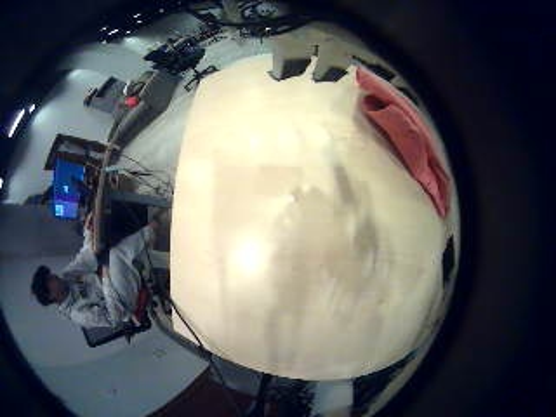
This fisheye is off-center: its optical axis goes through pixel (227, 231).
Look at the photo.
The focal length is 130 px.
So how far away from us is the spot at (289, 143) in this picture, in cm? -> Approximately 15.9 centimeters
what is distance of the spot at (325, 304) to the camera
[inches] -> Approximately 5.3 inches
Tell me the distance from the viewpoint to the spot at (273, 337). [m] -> Approximately 0.165 meters
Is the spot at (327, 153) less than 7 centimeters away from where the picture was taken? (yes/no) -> No
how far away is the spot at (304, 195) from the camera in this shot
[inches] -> Approximately 6.0 inches
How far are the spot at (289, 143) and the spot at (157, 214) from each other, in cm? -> Approximately 154.4 centimeters
